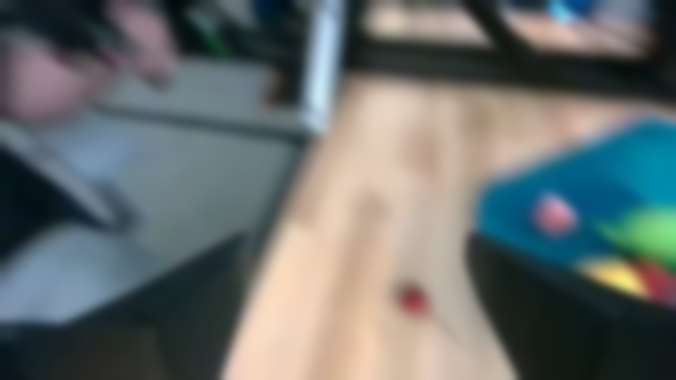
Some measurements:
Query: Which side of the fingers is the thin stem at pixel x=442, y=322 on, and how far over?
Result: Just about 0.070 m to the right.
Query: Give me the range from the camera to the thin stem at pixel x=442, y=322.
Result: 0.260 m from the camera.
